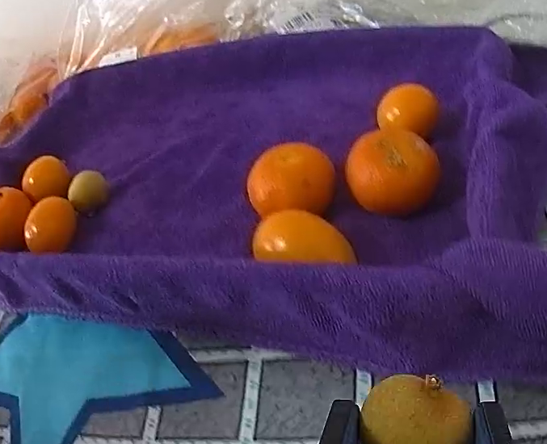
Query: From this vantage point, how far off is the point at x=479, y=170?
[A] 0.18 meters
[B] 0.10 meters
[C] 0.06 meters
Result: A
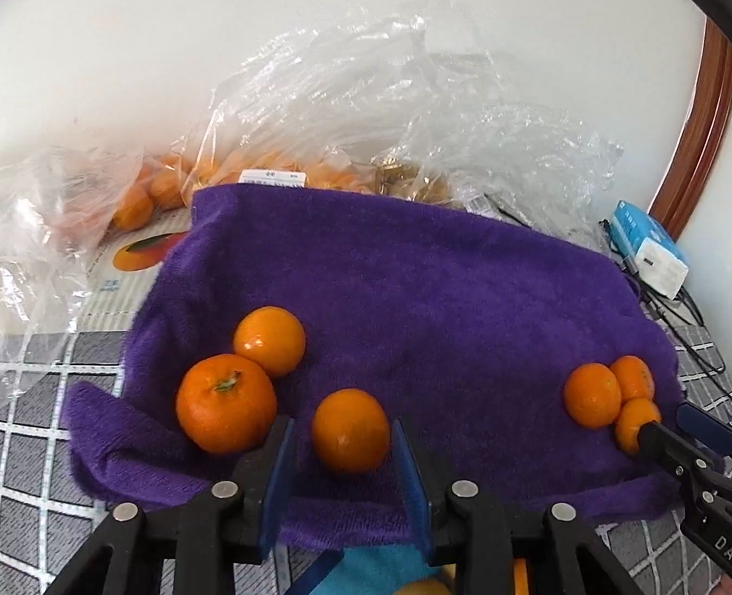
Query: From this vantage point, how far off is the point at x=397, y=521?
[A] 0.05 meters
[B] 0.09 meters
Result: B
